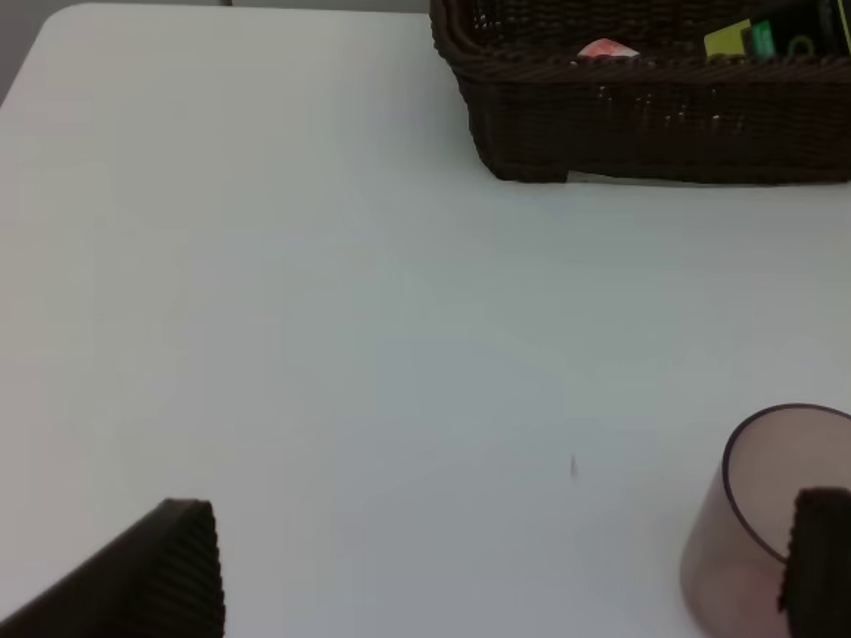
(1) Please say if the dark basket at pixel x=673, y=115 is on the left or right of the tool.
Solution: right
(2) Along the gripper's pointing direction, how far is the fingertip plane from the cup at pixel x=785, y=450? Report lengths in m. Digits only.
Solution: 0.19
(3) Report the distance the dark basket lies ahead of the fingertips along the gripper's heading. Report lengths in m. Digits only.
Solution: 0.39
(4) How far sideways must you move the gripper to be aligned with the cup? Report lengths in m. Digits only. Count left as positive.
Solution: -0.11
